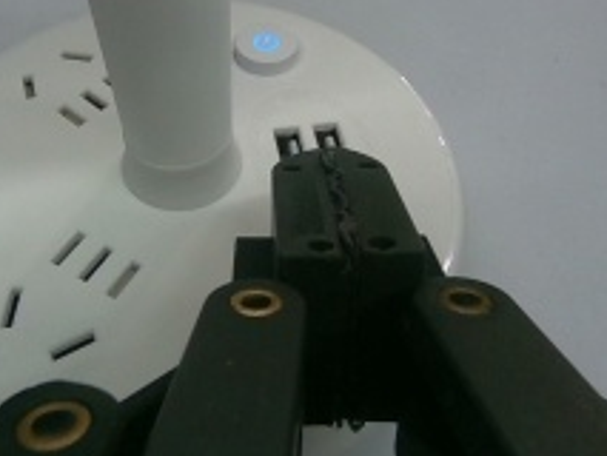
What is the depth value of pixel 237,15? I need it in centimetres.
approx. 15.6 centimetres
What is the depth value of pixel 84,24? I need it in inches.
approx. 6.0 inches
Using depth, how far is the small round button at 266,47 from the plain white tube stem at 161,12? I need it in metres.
approx. 0.064 metres
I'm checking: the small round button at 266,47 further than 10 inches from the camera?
nope
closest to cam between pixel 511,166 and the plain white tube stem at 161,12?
the plain white tube stem at 161,12
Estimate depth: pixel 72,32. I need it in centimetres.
approx. 14.9 centimetres
